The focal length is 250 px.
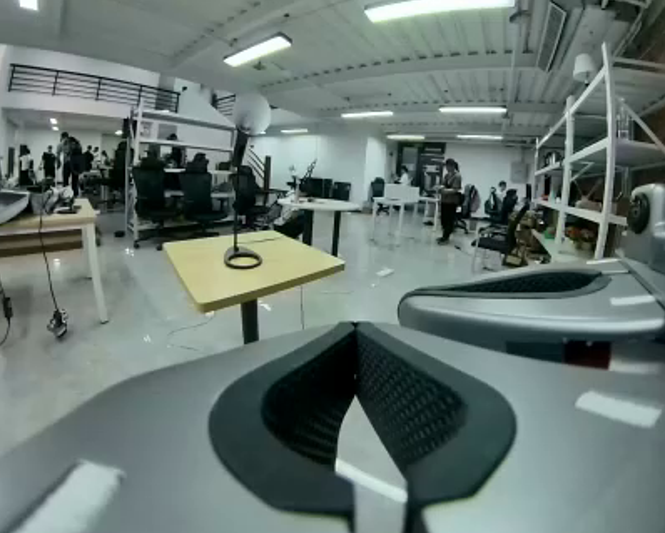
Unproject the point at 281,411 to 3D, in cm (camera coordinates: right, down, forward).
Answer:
(-1.5, 4.4, 7.5)

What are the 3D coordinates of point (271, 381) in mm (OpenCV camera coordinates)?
(-17, 33, 73)

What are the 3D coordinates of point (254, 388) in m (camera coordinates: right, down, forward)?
(-0.021, 0.034, 0.070)

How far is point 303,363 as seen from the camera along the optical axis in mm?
83

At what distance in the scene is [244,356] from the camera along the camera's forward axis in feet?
0.278

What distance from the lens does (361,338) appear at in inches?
4.09

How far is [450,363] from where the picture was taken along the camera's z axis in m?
0.074

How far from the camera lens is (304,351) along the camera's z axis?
0.090m

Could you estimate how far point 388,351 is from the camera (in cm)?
8.8

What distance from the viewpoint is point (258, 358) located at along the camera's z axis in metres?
0.084

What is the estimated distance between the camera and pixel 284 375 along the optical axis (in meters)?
0.077

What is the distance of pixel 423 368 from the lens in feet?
0.244
